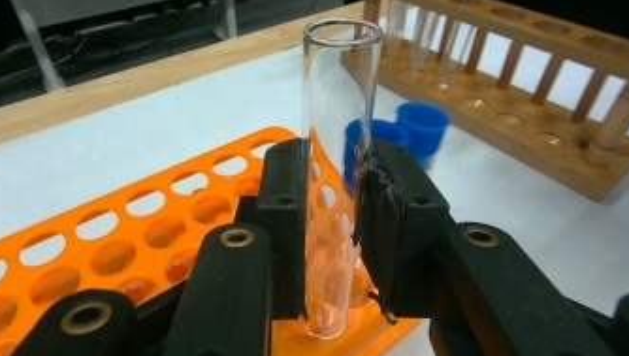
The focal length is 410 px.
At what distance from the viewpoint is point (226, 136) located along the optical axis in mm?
305

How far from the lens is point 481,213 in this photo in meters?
0.255

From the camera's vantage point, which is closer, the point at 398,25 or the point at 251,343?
the point at 251,343

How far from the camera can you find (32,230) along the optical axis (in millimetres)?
172

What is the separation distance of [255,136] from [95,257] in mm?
100

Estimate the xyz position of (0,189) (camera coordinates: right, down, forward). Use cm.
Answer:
(-20.5, 0.8, 25.6)

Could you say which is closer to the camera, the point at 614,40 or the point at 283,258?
the point at 283,258

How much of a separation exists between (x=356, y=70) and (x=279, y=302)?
0.161ft

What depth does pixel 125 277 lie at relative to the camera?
0.157 metres

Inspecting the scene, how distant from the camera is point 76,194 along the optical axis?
0.255 m

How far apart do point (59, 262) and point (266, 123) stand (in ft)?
0.615

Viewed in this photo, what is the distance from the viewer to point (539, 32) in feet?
0.821

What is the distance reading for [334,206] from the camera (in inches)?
3.35

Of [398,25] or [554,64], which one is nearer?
[554,64]

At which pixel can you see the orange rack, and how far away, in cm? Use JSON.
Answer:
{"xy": [83, 245], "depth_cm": 16.7}

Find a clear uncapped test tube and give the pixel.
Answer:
(339,76)

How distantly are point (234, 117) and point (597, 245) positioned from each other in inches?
10.03

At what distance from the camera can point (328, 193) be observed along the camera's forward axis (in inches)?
3.25

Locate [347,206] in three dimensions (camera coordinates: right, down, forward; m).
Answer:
(0.007, 0.006, 0.086)
